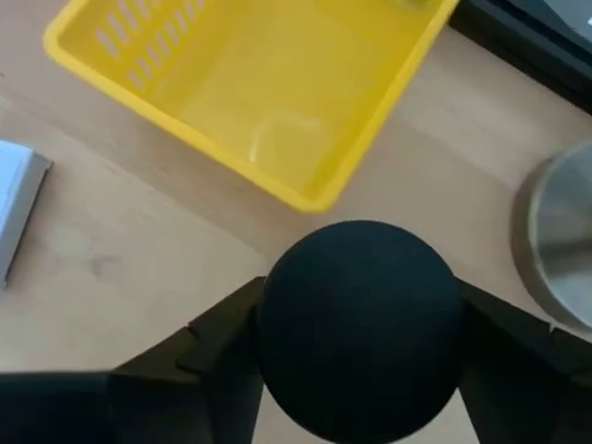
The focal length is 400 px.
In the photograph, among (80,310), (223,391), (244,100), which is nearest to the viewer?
(223,391)

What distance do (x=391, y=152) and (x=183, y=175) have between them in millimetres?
103

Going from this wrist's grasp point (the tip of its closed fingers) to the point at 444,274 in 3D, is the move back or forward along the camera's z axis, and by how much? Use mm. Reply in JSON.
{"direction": "back", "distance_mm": 22}

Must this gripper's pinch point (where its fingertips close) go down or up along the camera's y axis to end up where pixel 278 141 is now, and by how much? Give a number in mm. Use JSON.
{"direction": "up", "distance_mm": 59}

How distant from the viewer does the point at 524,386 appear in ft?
0.22

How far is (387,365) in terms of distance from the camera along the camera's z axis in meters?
0.08

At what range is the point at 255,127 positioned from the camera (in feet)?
0.66

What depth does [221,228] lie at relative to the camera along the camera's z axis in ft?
0.63

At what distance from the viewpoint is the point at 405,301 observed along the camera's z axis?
84mm

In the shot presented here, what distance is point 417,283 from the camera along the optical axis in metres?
0.09

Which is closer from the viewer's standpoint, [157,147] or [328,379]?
[328,379]

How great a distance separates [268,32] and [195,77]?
0.04 metres

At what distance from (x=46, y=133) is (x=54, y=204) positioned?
0.03 metres

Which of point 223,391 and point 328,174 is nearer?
point 223,391

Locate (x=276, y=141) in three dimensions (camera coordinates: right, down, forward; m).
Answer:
(-0.009, -0.039, 0.201)

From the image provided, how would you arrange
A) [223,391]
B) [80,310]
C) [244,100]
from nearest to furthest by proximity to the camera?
[223,391] < [80,310] < [244,100]

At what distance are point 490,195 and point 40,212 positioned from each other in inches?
8.48

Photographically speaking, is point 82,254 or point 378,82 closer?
point 82,254

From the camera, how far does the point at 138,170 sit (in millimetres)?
195

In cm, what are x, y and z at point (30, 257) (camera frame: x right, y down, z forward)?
(-11.7, 1.6, 18.6)

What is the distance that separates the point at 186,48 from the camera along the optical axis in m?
0.20

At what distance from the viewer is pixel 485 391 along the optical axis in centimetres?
8.0

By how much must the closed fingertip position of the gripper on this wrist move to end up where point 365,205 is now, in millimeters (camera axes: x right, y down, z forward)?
(17, -28, 90)

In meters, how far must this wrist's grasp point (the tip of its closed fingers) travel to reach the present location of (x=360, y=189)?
0.10

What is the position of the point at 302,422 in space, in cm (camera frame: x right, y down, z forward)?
(0.1, 4.0, 8.1)

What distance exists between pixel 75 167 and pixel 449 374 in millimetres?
183

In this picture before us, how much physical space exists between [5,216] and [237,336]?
0.15m
